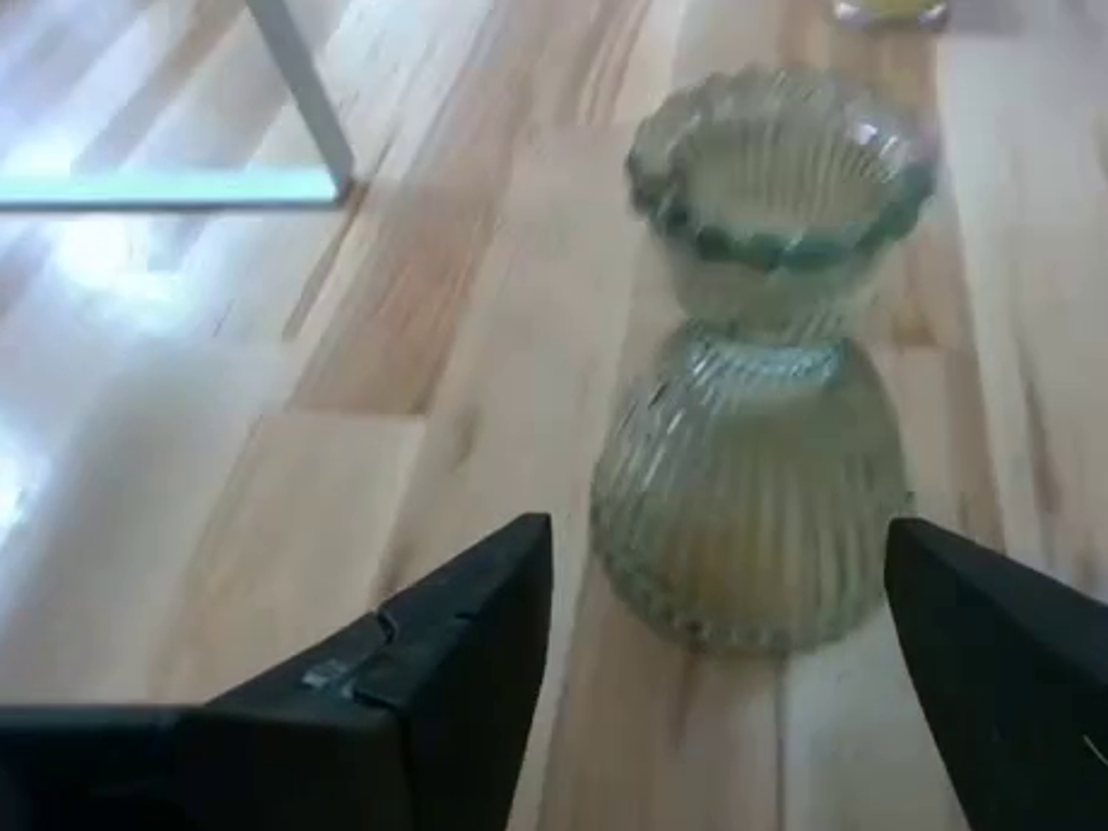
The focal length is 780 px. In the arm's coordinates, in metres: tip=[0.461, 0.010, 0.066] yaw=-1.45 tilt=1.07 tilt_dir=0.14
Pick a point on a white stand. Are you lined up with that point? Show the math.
White stand: pixel (270, 186)
Where the gripper would land if lowered straight down: (720, 708)
Offset right in the picture ≈ -0.131 m
Offset up in the picture ≈ 0.159 m
Picture right, in the arm's axes = (cos(yaw), sin(yaw)) = (cos(-1.45), sin(-1.45)) = (0.121, -0.993)
Picture up, in the arm's axes = (-sin(yaw), cos(yaw)) = (0.993, 0.121)
Move = offset right · picture right + offset up · picture up = -0.131 · (0.121, -0.993) + 0.159 · (0.993, 0.121) = (0.142, 0.149) m
Goal = tip + move = (0.461, 0.010) + (0.142, 0.149) = (0.603, 0.159) m
Distance to move = √(0.142² + 0.149²) = 0.206 m
Lined up (within 0.02 m)? 0.206 ≥ 0.02, so no
